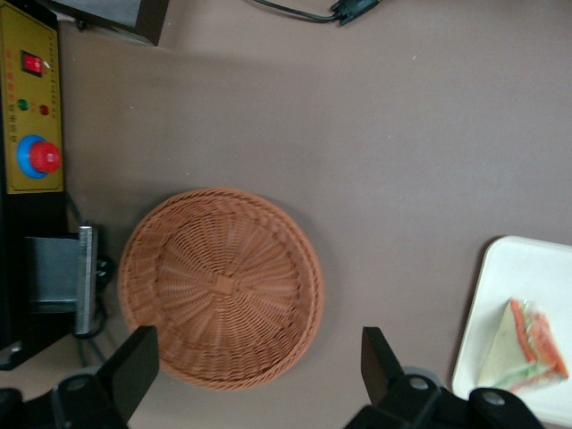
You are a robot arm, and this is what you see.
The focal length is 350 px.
remaining stroke from fingertips to the sandwich at (x=522, y=348) (cm): 25.2
fingertip line-up move for the sandwich at (x=522, y=348) (cm; positive means right and down): (31.3, 15.6)
the basket at (x=221, y=285) left/right from fingers (cm; positive means right): -8.6
jaw tips to the basket at (x=221, y=285) forward along the gripper's pointing direction (cm): 34.1
